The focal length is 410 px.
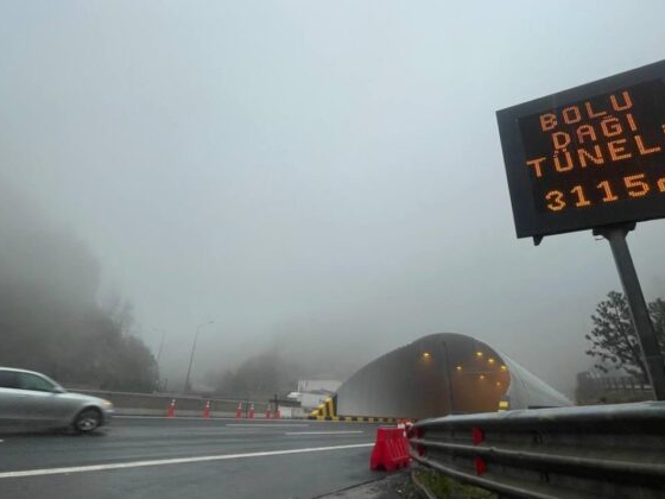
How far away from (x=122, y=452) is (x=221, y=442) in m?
3.39

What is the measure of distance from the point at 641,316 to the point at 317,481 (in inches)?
211

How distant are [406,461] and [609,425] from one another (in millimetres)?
8906

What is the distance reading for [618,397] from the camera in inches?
2181

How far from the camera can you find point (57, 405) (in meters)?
9.49

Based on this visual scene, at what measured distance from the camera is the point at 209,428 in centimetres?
1464

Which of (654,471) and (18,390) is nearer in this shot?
(654,471)

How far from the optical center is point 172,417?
19274 mm

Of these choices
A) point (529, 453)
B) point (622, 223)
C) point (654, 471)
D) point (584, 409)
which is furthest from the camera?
point (622, 223)

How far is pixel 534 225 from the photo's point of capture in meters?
6.27

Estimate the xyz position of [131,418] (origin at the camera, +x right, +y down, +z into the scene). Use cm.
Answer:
(-792, 667, 1593)

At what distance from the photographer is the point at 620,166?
6.03m

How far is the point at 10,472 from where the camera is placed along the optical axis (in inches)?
206

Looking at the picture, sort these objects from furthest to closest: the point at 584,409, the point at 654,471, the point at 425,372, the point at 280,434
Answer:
the point at 425,372
the point at 280,434
the point at 584,409
the point at 654,471

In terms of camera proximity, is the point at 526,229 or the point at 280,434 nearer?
the point at 526,229

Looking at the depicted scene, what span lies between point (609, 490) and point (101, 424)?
1146cm

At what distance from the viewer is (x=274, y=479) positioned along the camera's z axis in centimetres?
642

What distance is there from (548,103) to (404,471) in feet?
25.6

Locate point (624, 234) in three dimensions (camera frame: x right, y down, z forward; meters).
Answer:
(4.18, -0.21, 5.81)

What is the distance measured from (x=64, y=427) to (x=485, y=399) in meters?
48.8

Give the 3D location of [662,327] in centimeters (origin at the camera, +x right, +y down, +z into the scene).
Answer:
(3030, 718, 3725)

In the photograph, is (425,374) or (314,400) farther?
(314,400)

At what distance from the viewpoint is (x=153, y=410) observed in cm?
2168
